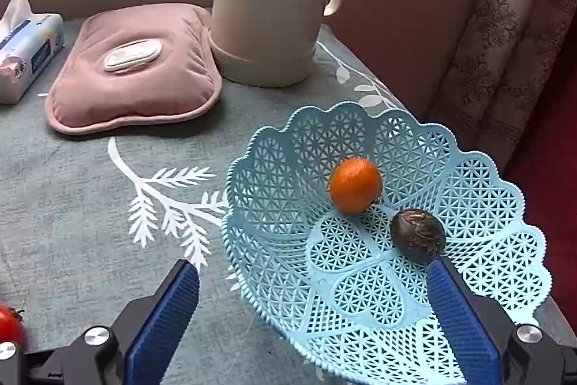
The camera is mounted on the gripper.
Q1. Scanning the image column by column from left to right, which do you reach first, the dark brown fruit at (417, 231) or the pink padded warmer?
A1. the pink padded warmer

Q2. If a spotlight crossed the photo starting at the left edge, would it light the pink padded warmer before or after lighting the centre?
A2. before

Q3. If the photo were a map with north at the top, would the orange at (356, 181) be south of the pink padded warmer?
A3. yes

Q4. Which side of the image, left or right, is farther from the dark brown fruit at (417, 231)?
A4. left

